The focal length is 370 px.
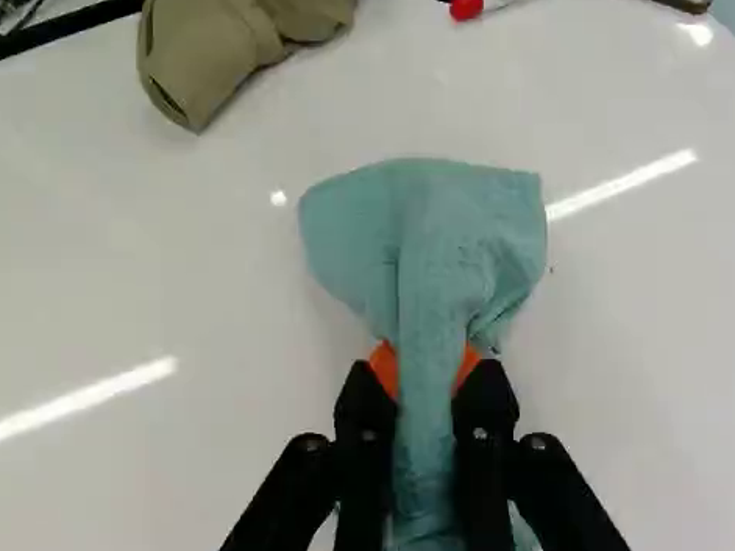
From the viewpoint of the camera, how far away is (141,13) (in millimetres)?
396

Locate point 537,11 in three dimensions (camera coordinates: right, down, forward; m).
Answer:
(0.161, -0.250, 0.336)

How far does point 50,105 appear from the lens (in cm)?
35.9

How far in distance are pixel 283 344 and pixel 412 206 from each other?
0.431ft

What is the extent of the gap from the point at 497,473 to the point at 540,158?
242mm

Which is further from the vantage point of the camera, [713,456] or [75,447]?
[75,447]

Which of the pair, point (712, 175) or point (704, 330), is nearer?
point (704, 330)

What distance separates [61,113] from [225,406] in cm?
30.4

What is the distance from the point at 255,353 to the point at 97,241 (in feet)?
0.493

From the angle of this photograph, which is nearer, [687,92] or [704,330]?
[704,330]

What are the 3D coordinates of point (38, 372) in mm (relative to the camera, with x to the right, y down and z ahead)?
(-202, 61, 256)

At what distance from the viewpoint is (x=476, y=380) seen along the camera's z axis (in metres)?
0.126

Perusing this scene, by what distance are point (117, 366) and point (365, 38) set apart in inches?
12.88

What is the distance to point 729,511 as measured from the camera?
0.166m

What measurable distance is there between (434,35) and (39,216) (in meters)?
0.351

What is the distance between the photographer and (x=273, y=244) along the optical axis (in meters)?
0.272

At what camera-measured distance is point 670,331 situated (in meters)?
0.206

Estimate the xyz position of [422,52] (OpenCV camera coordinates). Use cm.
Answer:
(5.0, -19.9, 33.2)

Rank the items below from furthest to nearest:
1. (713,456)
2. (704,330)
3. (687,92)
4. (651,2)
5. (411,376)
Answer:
(651,2) > (687,92) > (704,330) > (713,456) > (411,376)

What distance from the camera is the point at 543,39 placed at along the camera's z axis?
0.320 meters

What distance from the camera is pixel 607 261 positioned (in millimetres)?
231

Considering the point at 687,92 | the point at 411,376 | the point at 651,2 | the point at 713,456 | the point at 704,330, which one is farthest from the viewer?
the point at 651,2

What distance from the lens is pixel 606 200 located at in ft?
0.815
